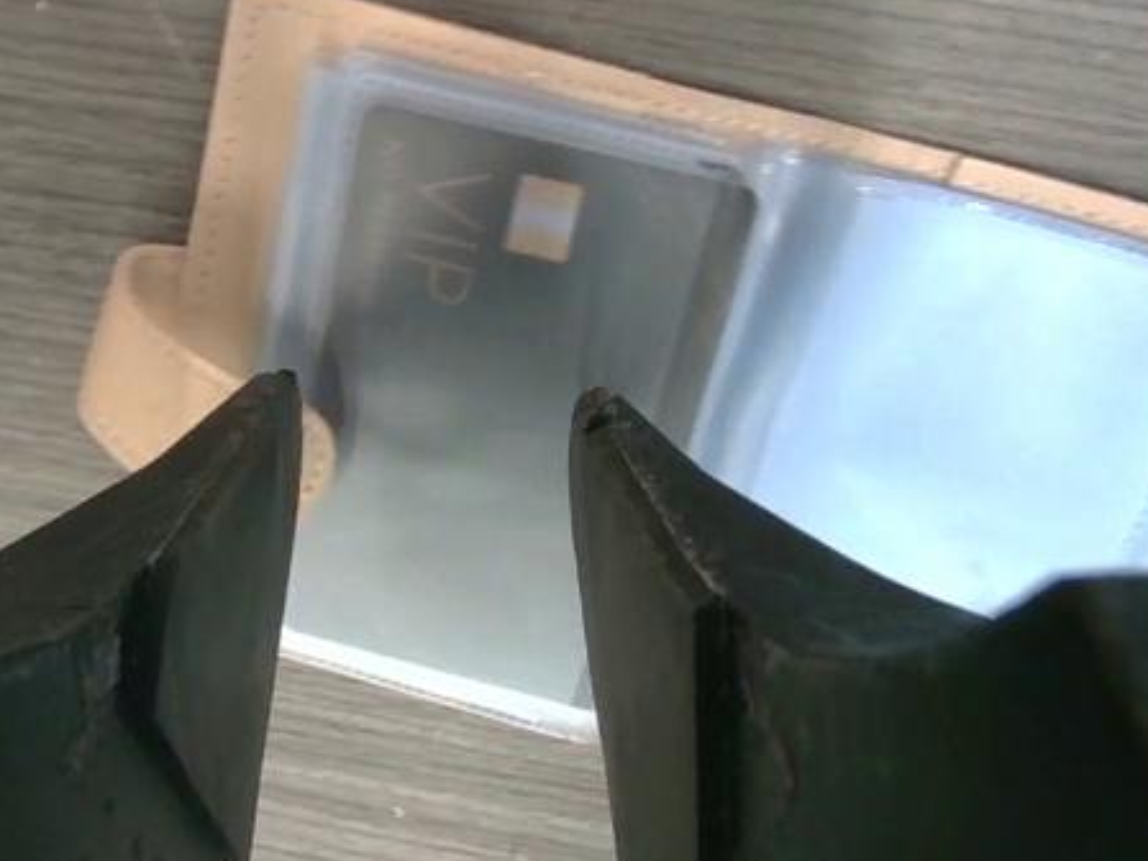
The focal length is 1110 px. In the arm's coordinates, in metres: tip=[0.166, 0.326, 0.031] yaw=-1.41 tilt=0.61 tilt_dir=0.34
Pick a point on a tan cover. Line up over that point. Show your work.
Tan cover: pixel (175, 347)
Spot straight below the gripper: (441, 383)
Gap right in the image ≈ -0.038 m
Gap up in the image ≈ 0.005 m
Image right, in the arm's axes = (cos(yaw), sin(yaw)) = (cos(-1.41), sin(-1.41)) = (0.160, -0.987)
Image up, in the arm's axes = (-sin(yaw), cos(yaw)) = (0.987, 0.160)
Move = gap right × image right + gap up × image up = -0.038 × (0.160, -0.987) + 0.005 × (0.987, 0.160) = (-0.001, 0.038) m
Goal = tip + move = (0.166, 0.326) + (-0.001, 0.038) = (0.165, 0.364) m
Distance to move = √((-0.001)² + 0.038²) = 0.038 m
Lined up before the move (within 0.02 m)? 0.038 ≥ 0.02, so no
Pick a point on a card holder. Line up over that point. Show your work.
Card holder: pixel (1013, 372)
Spot straight below the gripper: (441, 383)
Gap right in the image ≈ 0.078 m
Gap up in the image ≈ 0.006 m
Image right, in the arm's axes = (cos(yaw), sin(yaw)) = (cos(-1.41), sin(-1.41)) = (0.160, -0.987)
Image up, in the arm's axes = (-sin(yaw), cos(yaw)) = (0.987, 0.160)
Move = gap right × image right + gap up × image up = 0.078 × (0.160, -0.987) + 0.006 × (0.987, 0.160) = (0.018, -0.076) m
Goal = tip + move = (0.166, 0.326) + (0.018, -0.076) = (0.184, 0.250) m
Distance to move = √(0.018² + (-0.076)²) = 0.078 m
Lined up before the move (within 0.02 m)? 0.078 ≥ 0.02, so no
